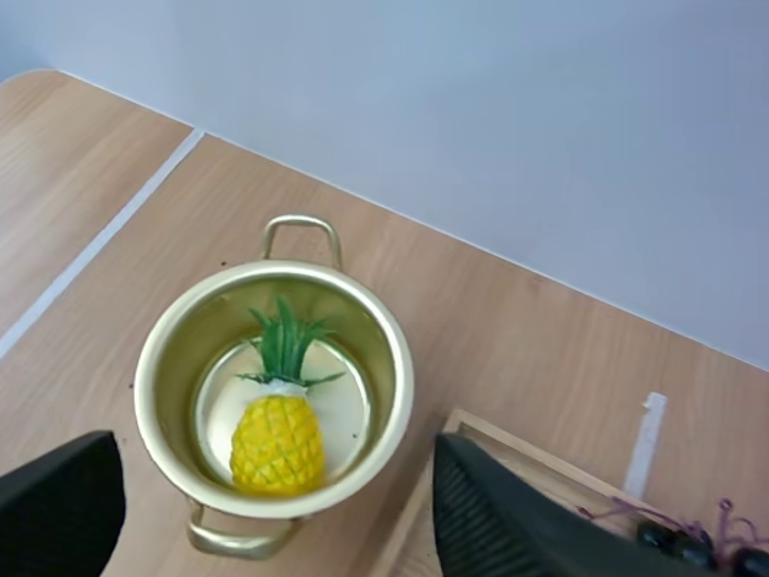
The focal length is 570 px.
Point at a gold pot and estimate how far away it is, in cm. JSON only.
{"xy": [187, 408], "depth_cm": 38.2}
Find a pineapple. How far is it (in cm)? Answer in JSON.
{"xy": [276, 444], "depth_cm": 32.6}
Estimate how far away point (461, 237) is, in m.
0.48
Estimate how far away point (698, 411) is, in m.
0.40
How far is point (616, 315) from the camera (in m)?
0.44
